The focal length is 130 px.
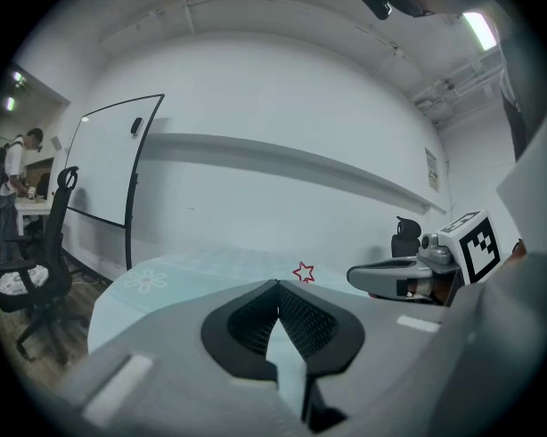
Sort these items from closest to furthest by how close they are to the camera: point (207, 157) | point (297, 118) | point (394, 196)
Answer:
1. point (297, 118)
2. point (207, 157)
3. point (394, 196)

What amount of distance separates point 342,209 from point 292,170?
21.15 inches

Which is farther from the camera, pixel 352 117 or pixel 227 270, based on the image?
pixel 352 117

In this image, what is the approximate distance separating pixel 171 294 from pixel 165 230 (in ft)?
2.526

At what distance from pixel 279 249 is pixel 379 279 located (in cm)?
90.1

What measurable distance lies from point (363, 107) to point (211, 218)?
66.25 inches

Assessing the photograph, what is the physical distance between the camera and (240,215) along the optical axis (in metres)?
0.957

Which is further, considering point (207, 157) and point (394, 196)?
point (394, 196)

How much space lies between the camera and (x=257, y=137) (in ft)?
2.600

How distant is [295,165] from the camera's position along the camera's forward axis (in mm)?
995

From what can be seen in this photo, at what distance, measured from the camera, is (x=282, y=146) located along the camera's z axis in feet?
2.682

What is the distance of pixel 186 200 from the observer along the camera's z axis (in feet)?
2.944

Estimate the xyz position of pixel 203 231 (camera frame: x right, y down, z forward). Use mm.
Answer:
(-513, 100, 924)

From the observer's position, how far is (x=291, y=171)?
993mm

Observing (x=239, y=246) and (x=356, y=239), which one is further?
(x=356, y=239)

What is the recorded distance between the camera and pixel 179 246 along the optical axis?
901mm

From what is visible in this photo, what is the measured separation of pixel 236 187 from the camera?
0.944 meters

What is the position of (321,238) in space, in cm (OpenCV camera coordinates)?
(38.6, 16.8, 104.8)

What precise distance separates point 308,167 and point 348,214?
531 mm

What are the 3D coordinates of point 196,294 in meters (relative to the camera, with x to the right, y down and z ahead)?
(-0.247, 0.244, 0.367)

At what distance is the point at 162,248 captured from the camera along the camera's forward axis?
880 millimetres

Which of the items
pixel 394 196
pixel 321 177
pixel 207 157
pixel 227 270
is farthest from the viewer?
pixel 394 196

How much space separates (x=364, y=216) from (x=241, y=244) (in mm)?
1107
